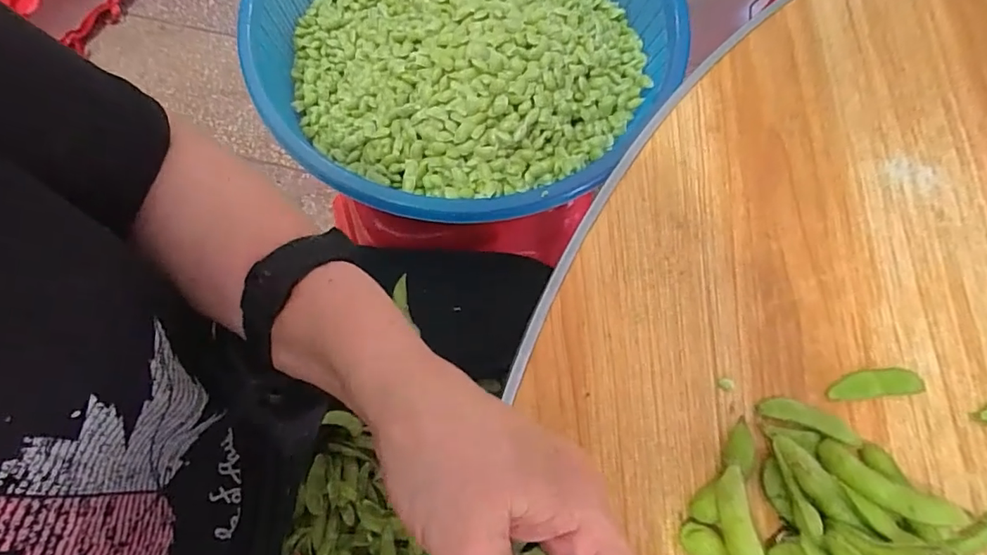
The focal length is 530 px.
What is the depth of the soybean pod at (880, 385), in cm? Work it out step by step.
Opposite edges: (826, 392), (923, 382)
Physical size ~ 4.8 cm
Size in the image = sqrt((923 - 826)**2 + (392 - 382)**2) = 98 px
Distance = focal length * physical size / size in the image = 530 * 4.8 / 98 = 26.0 cm
